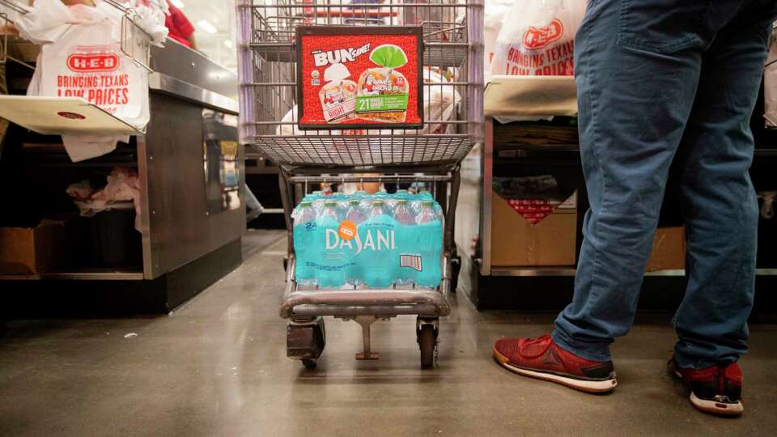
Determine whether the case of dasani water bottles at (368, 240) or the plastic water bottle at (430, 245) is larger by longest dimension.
case of dasani water bottles
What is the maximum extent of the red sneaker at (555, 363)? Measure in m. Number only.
0.30
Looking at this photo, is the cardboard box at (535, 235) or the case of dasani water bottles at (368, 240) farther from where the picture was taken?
cardboard box
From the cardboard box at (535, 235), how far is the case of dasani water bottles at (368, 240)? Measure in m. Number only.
0.71
